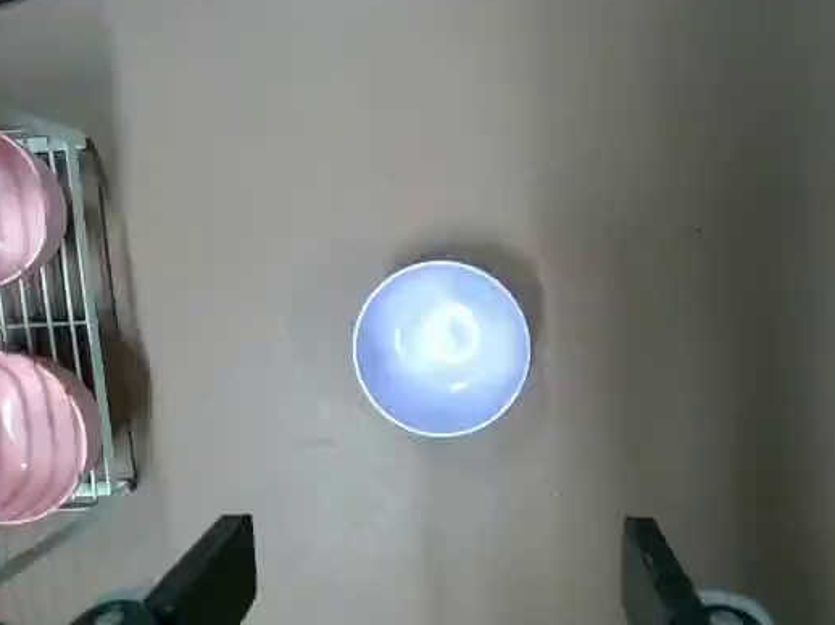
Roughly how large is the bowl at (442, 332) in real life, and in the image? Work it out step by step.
Actual span ≈ 13.8 cm
Edges: (353, 348), (529, 348)
Span in pixels = 529 - 353 = 176 px
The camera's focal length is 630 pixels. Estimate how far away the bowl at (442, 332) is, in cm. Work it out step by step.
Distance = focal length * actual span / span in pixels = 630 * 13.8 / 176 = 49.4 cm
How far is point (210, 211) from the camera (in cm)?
52.3
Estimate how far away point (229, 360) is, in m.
0.535
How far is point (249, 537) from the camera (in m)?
0.141
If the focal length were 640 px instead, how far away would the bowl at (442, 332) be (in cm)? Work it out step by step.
Distance = focal length * actual span / span in pixels = 640 * 13.8 / 176 = 50.2 cm
